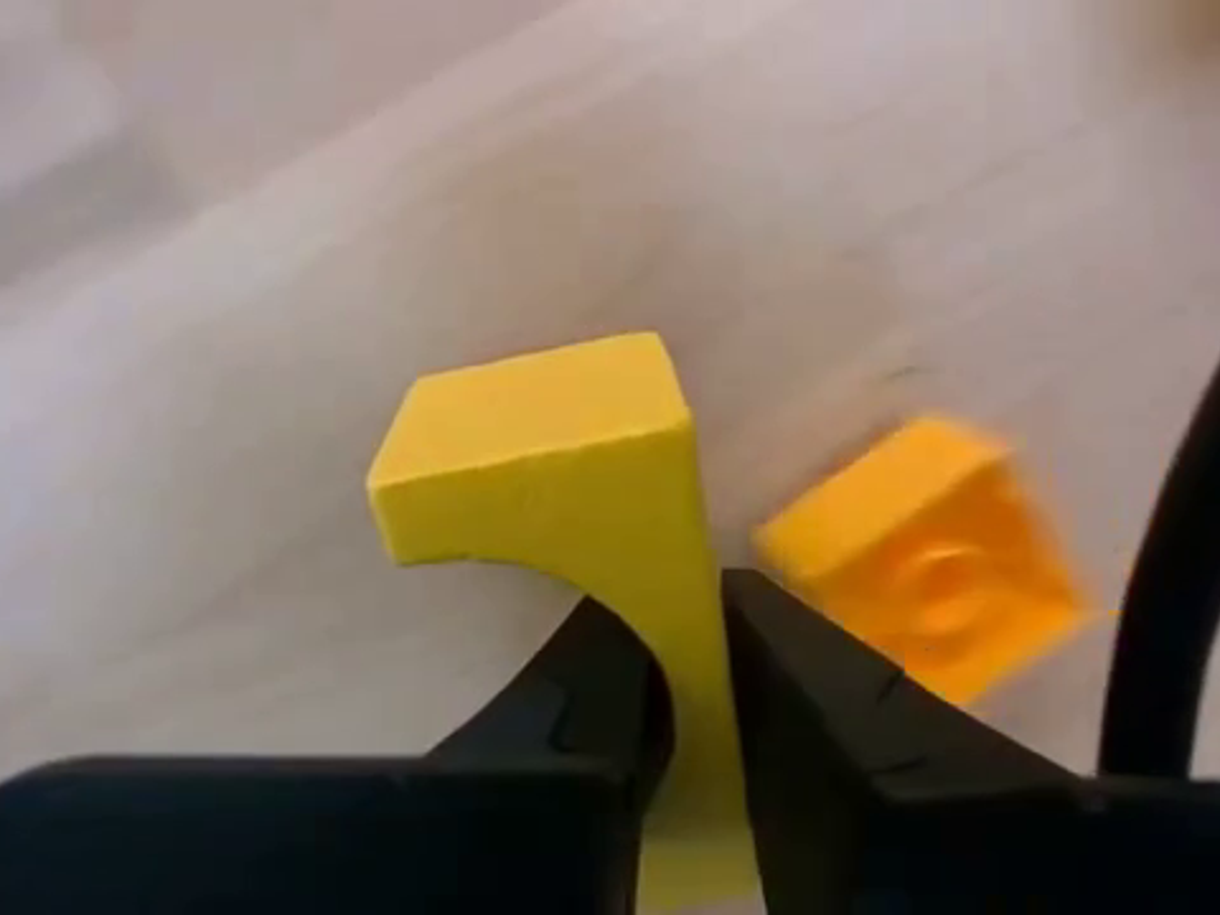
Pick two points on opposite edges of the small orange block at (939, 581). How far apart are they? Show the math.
Actual size: about 3.6 cm
Opposite edges: (856, 462), (1004, 675)
Apparent size = sqrt((1004 - 856)^2 + (675 - 462)^2) = 259 px
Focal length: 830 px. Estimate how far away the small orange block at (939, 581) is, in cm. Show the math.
Depth = focal length * actual size / apparent size = 830 * 3.6 / 259 = 11.5 cm
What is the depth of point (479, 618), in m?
0.13
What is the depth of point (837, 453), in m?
0.13
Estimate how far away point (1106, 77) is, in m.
0.12
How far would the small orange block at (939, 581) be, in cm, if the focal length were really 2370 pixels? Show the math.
Depth = focal length * actual size / apparent size = 2370 * 3.6 / 259 = 32.9 cm
